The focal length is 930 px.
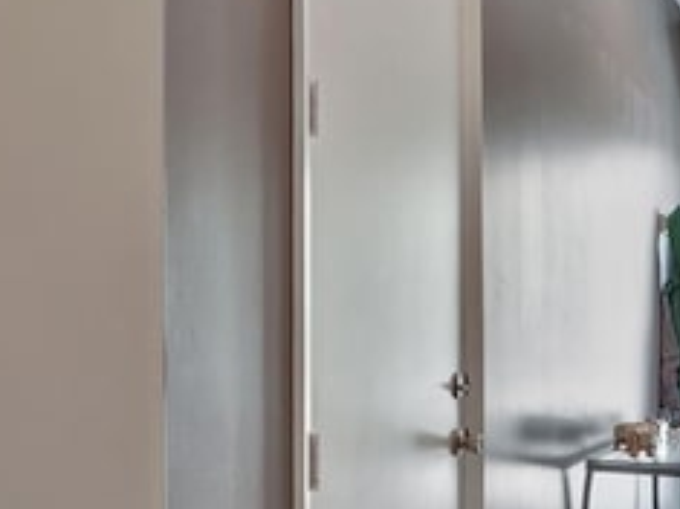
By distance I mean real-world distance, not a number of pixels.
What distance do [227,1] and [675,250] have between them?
380 cm

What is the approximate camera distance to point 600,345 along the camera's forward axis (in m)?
3.82

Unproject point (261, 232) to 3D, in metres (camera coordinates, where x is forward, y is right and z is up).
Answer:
(1.57, -0.13, 0.03)

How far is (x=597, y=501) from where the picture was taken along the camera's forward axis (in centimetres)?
359

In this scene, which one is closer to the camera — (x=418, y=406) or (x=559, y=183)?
(x=418, y=406)

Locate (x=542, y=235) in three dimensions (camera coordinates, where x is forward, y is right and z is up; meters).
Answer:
(3.15, 0.66, 0.05)

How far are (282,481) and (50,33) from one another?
0.82 meters

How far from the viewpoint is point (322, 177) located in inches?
70.1

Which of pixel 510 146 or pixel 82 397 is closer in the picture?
pixel 82 397

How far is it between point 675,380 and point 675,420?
0.83ft

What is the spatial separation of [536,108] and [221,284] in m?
1.98

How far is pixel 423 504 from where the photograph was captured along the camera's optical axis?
7.00 ft

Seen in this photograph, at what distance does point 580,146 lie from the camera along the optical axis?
11.9 feet

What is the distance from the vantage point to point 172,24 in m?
1.37

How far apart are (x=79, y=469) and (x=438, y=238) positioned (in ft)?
4.08

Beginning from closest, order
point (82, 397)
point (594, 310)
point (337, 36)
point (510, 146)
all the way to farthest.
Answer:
point (82, 397) → point (337, 36) → point (510, 146) → point (594, 310)

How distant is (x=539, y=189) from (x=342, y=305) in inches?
59.5

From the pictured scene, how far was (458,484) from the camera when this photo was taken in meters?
2.35

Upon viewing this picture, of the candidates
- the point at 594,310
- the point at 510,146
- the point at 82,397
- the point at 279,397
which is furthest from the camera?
the point at 594,310

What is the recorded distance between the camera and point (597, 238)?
3.85 m

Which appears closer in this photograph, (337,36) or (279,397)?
(279,397)

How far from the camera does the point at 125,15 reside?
1.37 meters

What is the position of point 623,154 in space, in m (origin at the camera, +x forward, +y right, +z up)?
(4.31, 1.25, 0.43)
